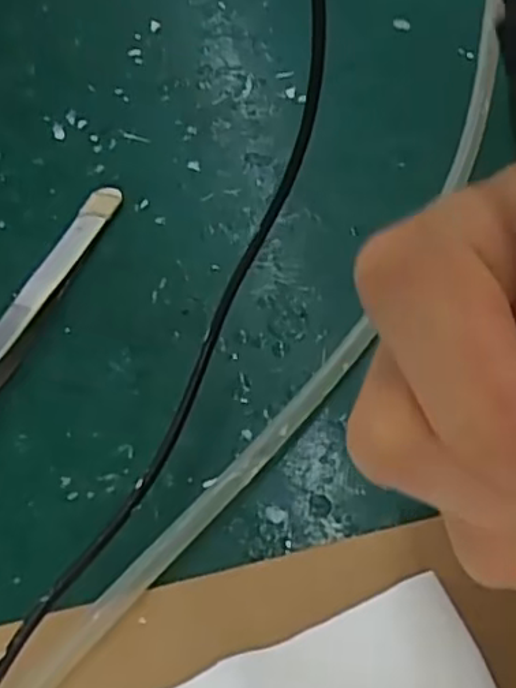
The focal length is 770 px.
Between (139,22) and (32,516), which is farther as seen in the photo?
(139,22)

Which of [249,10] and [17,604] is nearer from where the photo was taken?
[17,604]

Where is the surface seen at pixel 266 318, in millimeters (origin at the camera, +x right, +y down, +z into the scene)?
(3, -8, 235)

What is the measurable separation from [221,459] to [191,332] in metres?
0.044

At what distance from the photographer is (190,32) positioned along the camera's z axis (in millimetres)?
323

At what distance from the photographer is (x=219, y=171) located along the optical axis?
273 millimetres

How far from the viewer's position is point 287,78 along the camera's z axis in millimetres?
298

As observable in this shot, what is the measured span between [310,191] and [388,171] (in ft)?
0.099

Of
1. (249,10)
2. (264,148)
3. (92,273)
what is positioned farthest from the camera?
(249,10)

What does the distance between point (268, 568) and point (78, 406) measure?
0.244 feet

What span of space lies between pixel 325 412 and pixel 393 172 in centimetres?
9.9

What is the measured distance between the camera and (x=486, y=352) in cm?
9.7

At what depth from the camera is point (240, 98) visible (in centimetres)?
29.4

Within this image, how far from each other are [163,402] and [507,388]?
0.141 meters

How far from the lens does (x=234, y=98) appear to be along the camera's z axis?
0.295m

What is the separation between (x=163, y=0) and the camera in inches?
13.05

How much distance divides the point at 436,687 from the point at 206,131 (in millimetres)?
203

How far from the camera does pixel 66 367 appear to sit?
23.5 cm

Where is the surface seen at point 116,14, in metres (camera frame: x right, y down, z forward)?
(-0.062, -0.144, 0.331)

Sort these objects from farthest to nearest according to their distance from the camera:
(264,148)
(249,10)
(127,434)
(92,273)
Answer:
(249,10) > (264,148) > (92,273) > (127,434)

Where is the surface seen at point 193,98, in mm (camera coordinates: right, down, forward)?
(-25, -96, 297)

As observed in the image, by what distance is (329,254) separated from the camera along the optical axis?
24.9 centimetres

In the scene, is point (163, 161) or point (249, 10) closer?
point (163, 161)
